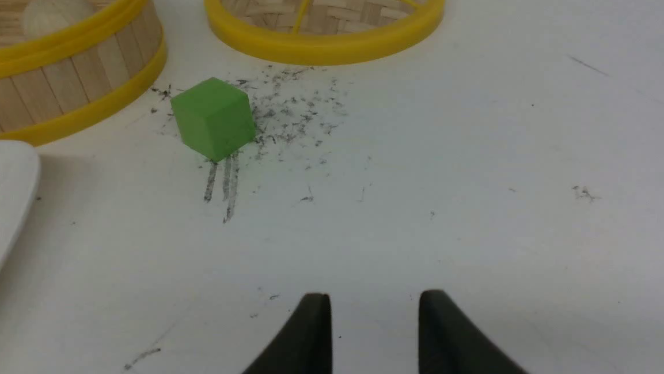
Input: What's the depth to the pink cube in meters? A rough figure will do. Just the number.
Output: No pink cube in this image.
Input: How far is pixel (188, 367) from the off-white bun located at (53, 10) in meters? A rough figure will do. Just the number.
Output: 0.28
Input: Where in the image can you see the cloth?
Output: Can't see any cloth.
